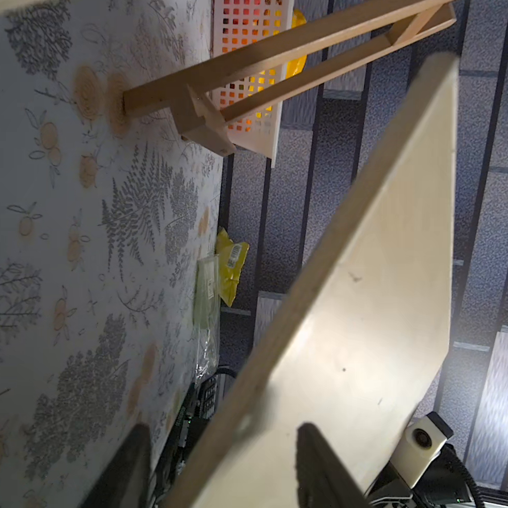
the wooden easel seen at (410, 5) fingertip range (centimetres): 25.9
